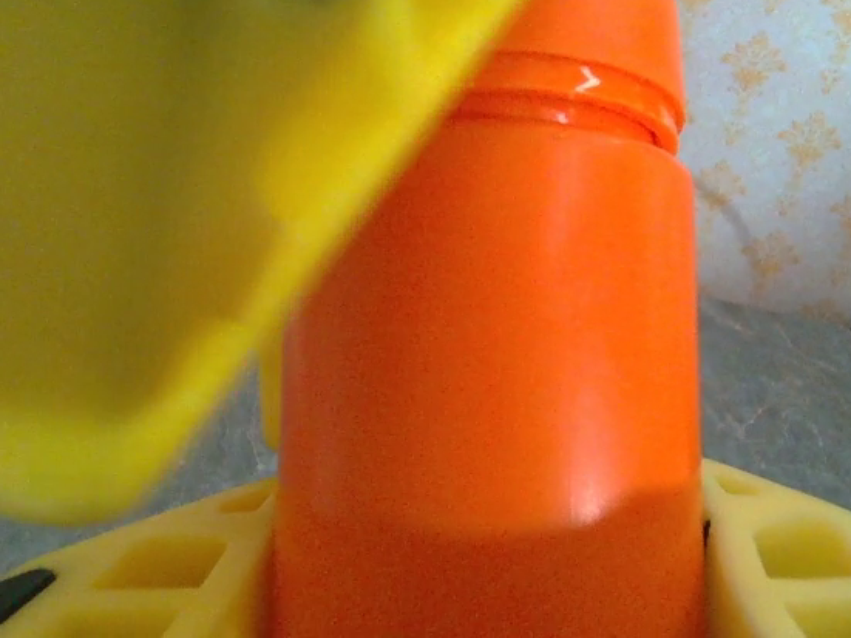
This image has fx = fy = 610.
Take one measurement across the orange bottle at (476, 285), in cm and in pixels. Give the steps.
Actual size ~ 4.2 cm
Edge pixels: (318, 285), (694, 285)
Size in the image = 694 - 318 = 376 px
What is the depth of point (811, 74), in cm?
56.5
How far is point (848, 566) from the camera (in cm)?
6.1
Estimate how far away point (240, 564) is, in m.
0.06
